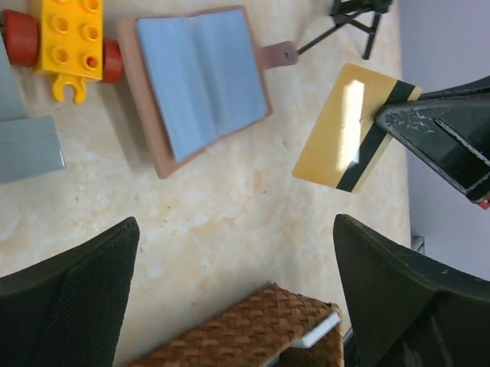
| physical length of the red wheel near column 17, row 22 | 1.0 in |
